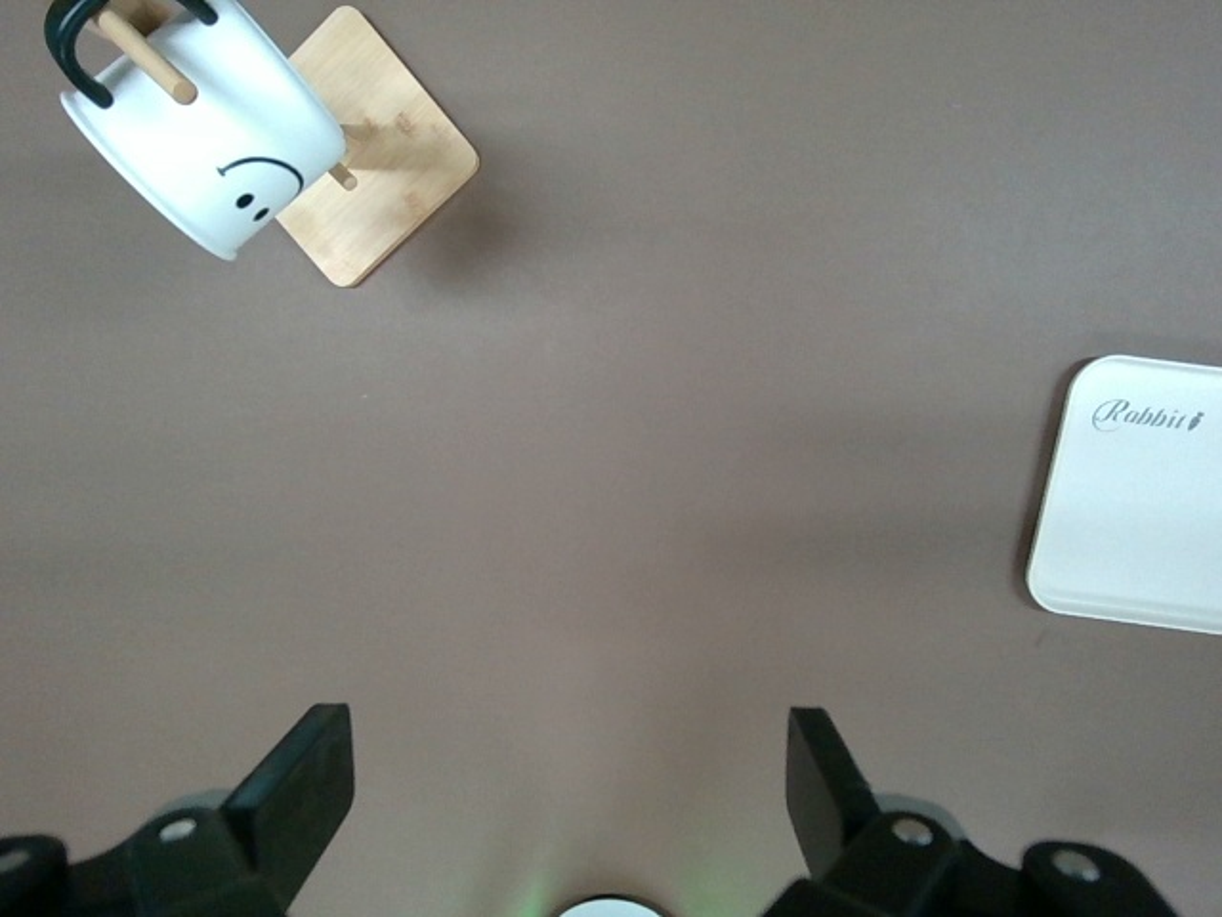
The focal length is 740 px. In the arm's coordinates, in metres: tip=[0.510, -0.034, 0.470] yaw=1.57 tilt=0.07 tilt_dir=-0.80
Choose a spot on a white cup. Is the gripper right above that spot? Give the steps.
White cup: pixel (222, 161)
Where the gripper would land: (634, 462)
Offset right in the image ≈ -0.173 m
Offset up in the image ≈ 0.177 m
Image right, in the arm's axes = (cos(yaw), sin(yaw)) = (cos(1.57), sin(1.57)) = (0.001, 1.000)
Image up, in the arm's axes = (-sin(yaw), cos(yaw)) = (-1.000, 0.001)
Move = offset right × image right + offset up × image up = -0.173 × (0.001, 1.000) + 0.177 × (-1.000, 0.001) = (-0.177, -0.173) m
Target = tip + move = (0.510, -0.034) + (-0.177, -0.173) = (0.333, -0.207) m
Length of the move = √((-0.177)² + (-0.173)²) = 0.248 m
Lined up (within 0.02 m)? 0.248 ≥ 0.02, so no
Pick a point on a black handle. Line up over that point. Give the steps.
Black handle: pixel (62, 37)
Where the gripper would land: (634, 462)
Offset right in the image ≈ -0.215 m
Offset up in the image ≈ 0.217 m
Image right, in the arm's axes = (cos(yaw), sin(yaw)) = (cos(1.57), sin(1.57)) = (0.001, 1.000)
Image up, in the arm's axes = (-sin(yaw), cos(yaw)) = (-1.000, 0.001)
Move = offset right × image right + offset up × image up = -0.215 × (0.001, 1.000) + 0.217 × (-1.000, 0.001) = (-0.217, -0.215) m
Target = tip + move = (0.510, -0.034) + (-0.217, -0.215) = (0.293, -0.249) m
Length of the move = √((-0.217)² + (-0.215)²) = 0.305 m
Lined up before moving (within 0.02 m)? 0.305 ≥ 0.02, so no
